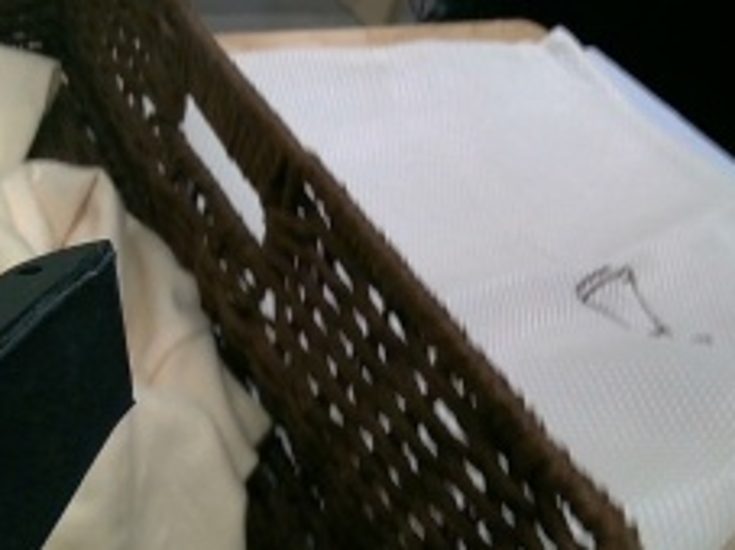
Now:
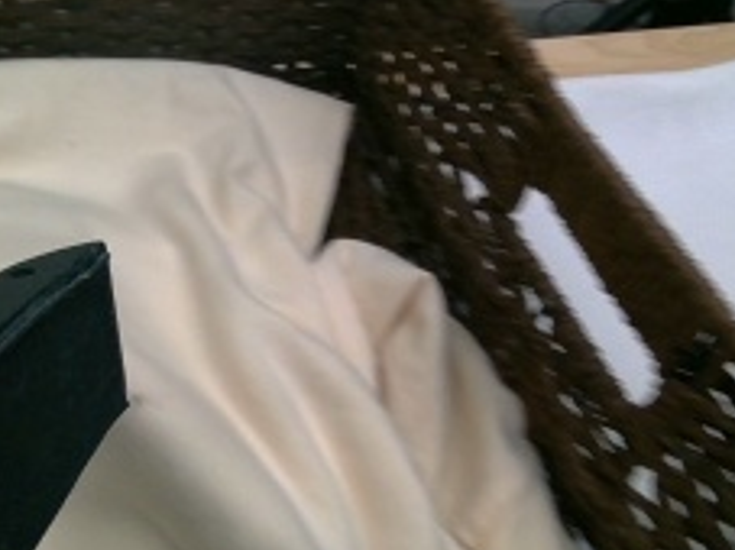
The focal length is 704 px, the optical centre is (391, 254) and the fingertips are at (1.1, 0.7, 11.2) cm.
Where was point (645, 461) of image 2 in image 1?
[267, 285]
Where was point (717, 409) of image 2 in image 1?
[298, 220]
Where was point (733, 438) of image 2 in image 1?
[309, 238]
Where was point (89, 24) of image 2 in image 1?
out of view
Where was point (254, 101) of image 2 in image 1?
out of view
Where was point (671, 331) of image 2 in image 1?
[265, 170]
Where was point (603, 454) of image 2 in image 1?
[243, 295]
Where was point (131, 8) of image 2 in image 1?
out of view
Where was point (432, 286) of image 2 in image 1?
[106, 183]
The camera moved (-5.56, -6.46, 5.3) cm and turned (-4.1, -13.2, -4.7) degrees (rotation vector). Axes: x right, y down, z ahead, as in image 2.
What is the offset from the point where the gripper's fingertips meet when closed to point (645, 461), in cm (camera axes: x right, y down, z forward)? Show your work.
Match in image 1: (267, 285)
Lens distortion: small
Corrected for the turn = (267, 285) rotated by (4.1, 13.2, 4.7) degrees = (430, 231)
Shift in y = 231 - 461 = -230 px
Pixels from centre = 231 - 254 = -23 px
Depth = (focal length * move down - pixels from centre * move ahead) / shift = (704 * (-6.46) - (-23) * 5.3) / (-230) = (-4547.84 - (-121.9)) / (-230) = -4425.94 / (-230) = 19.2 cm
Right of the camera = (x - centre x) * depth / focal length = (645 - 391) * 19.2 / 704 = 6.9 cm
Down from the camera = (y - centre y) * depth / focal length = (461 - 254) * 19.2 / 704 = 5.6 cm
From the fingertips = (right, down, depth) - fingertips = (6.9, 5.6, 19.2) - (1.1, 0.7, 11.2) = (5.8, 4.9, 8.0) cm
Between the fingers? no
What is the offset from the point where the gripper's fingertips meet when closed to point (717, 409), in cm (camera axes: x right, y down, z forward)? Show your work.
Match in image 1: (298, 220)
Lens distortion: small
Corrected for the turn = (298, 220) rotated by (4.1, 13.2, 4.7) degrees = (466, 168)
Shift in x = 466 - 717 = -251 px
Pixels from centre = 466 - 391 = 75 px
Depth = (focal length * move right - pixels from centre * move ahead) / shift = (704 * (-5.56) - 75 * 5.3) / (-251) = (-3914.24 - 397.5) / (-251) = -4311.74 / (-251) = 17.2 cm
Right of the camera = (x - centre x) * depth / focal length = (717 - 391) * 17.2 / 704 = 8.0 cm
Down from the camera = (y - centre y) * depth / focal length = (409 - 254) * 17.2 / 704 = 3.8 cm
From the fingertips = (right, down, depth) - fingertips = (8.0, 3.8, 17.2) - (1.1, 0.7, 11.2) = (6.9, 3.1, 6.0) cm
Between the fingers? no
